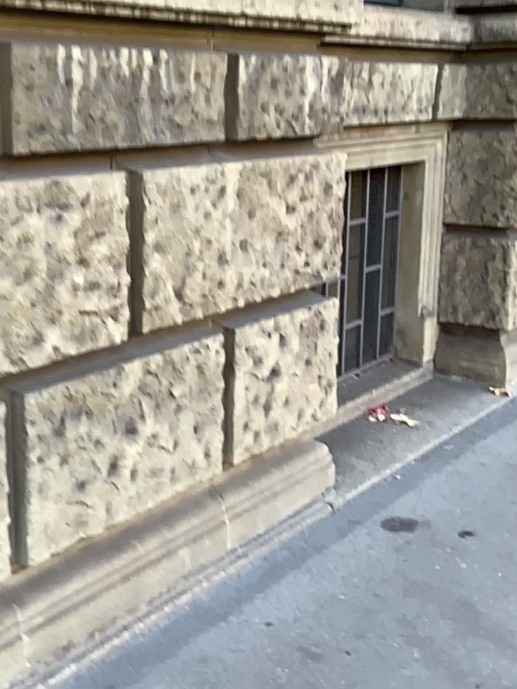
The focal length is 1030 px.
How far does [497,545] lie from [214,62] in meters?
1.81

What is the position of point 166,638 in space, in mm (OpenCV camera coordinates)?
(-253, 800, 2827)

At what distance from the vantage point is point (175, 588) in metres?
3.05

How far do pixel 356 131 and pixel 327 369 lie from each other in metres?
0.94

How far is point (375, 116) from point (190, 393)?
5.22 feet

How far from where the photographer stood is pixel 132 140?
264 centimetres

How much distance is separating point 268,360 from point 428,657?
103 cm

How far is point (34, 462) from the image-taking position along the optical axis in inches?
99.1

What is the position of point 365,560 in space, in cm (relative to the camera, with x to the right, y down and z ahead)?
(34, 69, 335)

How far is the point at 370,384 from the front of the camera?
481 cm

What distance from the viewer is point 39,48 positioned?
7.64 ft

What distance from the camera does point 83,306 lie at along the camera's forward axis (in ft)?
8.50

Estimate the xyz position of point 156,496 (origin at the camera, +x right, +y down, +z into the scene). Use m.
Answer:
(-0.30, 0.44, 2.99)

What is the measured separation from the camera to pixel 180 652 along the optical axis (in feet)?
9.05

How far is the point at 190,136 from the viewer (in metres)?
2.84

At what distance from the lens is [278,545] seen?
11.2ft
